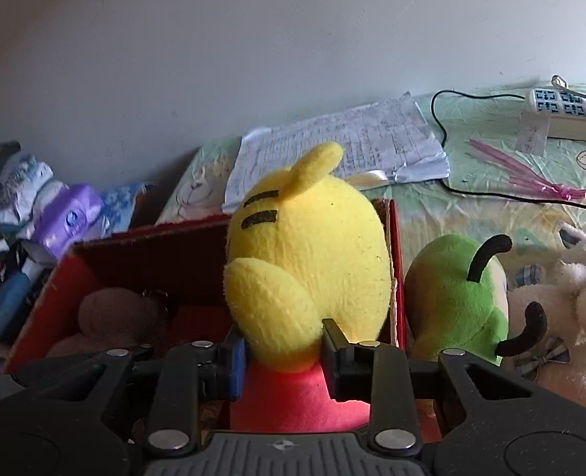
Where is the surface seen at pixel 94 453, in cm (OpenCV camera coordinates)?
(-3.1, 3.4, 4.8)

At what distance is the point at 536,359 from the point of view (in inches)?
8.23

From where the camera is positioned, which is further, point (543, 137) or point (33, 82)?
point (33, 82)

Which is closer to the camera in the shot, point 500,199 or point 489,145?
point 500,199

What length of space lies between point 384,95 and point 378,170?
0.211 m

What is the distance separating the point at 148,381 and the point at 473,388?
7.3 cm

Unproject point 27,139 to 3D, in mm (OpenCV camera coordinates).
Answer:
(-615, -228, 726)

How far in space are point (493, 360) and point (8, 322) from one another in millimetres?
645

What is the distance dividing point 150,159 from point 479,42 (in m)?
0.646

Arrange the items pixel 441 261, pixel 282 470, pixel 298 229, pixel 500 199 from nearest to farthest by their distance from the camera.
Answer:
pixel 282 470, pixel 298 229, pixel 441 261, pixel 500 199

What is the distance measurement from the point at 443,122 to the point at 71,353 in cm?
54.0

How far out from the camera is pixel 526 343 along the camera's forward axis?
17.0 cm

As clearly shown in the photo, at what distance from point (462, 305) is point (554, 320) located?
7.9 cm

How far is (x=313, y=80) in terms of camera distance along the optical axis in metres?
0.593

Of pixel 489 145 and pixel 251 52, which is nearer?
pixel 489 145

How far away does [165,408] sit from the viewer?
0.065 metres

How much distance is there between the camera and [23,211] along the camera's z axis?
1.970ft

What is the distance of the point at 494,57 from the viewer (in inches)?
20.17

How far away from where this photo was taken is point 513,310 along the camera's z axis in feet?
0.746

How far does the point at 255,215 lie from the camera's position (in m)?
0.143

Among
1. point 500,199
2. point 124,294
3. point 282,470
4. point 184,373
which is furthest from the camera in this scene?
point 500,199

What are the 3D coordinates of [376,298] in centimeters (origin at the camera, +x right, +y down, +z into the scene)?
(3.3, 2.4, 14.8)

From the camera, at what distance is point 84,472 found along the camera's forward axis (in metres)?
0.044
